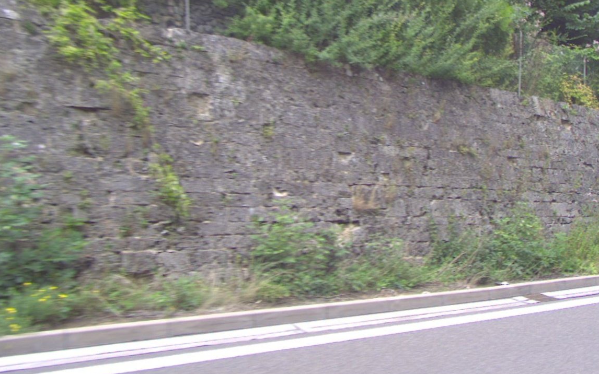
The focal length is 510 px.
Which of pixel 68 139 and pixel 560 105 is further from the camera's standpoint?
pixel 560 105

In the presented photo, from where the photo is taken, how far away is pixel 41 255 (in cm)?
605

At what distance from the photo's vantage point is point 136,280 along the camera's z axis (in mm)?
6404

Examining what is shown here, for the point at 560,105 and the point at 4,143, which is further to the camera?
the point at 560,105

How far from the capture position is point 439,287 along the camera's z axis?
7.61m

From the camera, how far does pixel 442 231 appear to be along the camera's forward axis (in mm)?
9167

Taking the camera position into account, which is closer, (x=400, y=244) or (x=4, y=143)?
(x=4, y=143)

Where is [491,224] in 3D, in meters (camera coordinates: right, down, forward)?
(3.78, 0.70, 9.89)

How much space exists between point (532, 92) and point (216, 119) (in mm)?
7833

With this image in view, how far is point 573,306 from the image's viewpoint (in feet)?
23.8

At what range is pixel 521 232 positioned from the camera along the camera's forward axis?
30.7 ft

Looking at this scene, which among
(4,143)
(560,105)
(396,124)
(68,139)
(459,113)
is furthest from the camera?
(560,105)

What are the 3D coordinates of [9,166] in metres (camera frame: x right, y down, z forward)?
(-3.15, -0.21, 5.82)

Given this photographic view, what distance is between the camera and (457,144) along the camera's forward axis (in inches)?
393

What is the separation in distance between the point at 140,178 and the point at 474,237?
5556mm

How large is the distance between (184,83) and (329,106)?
2.45m

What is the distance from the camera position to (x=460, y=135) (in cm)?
1002

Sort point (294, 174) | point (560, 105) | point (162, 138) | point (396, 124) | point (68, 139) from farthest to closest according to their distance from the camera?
point (560, 105), point (396, 124), point (294, 174), point (162, 138), point (68, 139)

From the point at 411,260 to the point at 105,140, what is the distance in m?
5.00

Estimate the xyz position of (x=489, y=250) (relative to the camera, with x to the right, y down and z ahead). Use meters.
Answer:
(3.46, 1.11, 9.16)

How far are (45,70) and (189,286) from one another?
3.19 meters

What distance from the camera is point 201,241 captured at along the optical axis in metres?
7.05

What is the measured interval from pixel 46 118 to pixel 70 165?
622 mm
